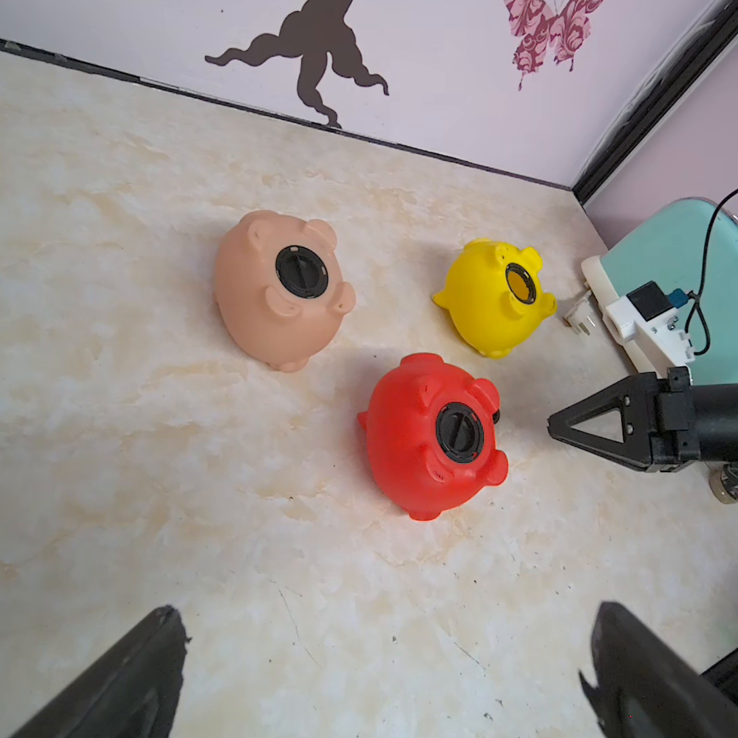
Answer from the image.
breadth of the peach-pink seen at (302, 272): 9.9 centimetres
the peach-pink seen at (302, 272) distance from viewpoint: 35.2 centimetres
